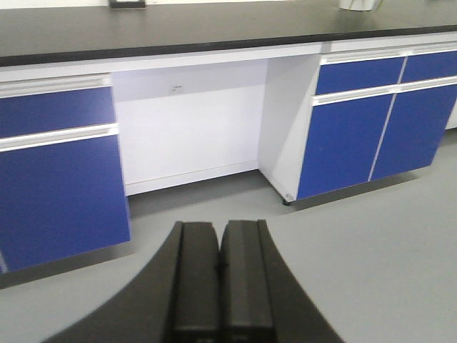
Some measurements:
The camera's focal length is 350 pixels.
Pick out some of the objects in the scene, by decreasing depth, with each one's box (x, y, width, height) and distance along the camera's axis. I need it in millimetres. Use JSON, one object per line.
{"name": "blue and white cabinet", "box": [259, 45, 198, 156], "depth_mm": 1342}
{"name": "blue and white cabinet", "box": [0, 75, 130, 198], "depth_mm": 1054}

